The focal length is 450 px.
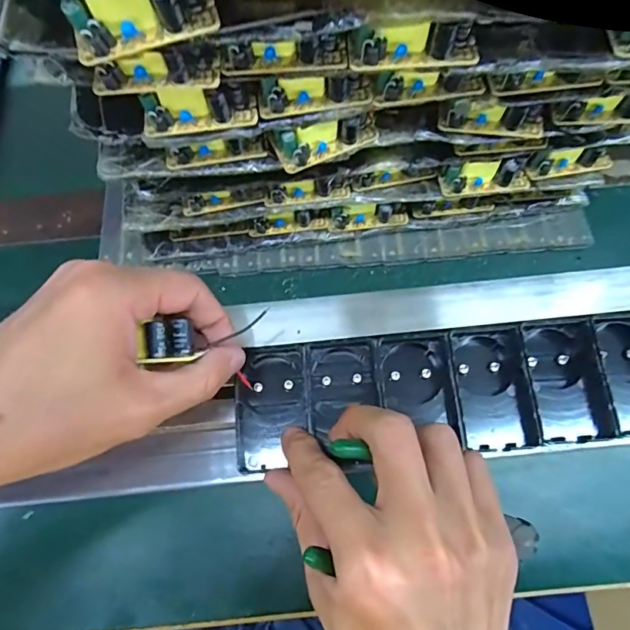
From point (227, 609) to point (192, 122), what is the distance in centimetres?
30.8

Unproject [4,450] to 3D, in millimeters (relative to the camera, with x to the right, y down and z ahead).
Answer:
(-116, 51, 168)

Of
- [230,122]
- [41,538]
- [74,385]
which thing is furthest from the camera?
[41,538]

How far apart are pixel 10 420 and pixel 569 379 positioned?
0.957ft

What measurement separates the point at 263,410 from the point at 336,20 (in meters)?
0.213

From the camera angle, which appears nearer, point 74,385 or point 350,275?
point 74,385

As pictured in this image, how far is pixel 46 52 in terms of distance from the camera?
0.660 ft

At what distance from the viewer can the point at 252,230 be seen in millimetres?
359

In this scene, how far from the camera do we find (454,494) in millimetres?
200

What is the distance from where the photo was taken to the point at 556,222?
36.3cm

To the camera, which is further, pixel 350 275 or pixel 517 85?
pixel 350 275

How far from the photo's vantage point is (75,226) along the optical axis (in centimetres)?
39.6

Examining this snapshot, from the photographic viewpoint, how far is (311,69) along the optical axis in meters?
0.228

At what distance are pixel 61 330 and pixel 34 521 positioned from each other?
0.227 m

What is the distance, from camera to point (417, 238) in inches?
14.34

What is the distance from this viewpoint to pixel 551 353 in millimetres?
284

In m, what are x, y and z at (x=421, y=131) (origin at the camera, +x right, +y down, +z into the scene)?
(0.068, -0.117, 0.287)

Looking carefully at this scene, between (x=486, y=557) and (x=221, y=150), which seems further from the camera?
(x=221, y=150)

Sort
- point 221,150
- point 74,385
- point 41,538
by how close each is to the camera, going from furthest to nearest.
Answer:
point 41,538 > point 221,150 > point 74,385

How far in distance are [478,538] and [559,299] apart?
171 mm

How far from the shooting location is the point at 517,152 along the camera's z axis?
0.311m

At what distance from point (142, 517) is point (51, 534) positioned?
0.213 ft

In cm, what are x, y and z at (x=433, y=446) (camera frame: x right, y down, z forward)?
(5.6, 6.2, 21.1)
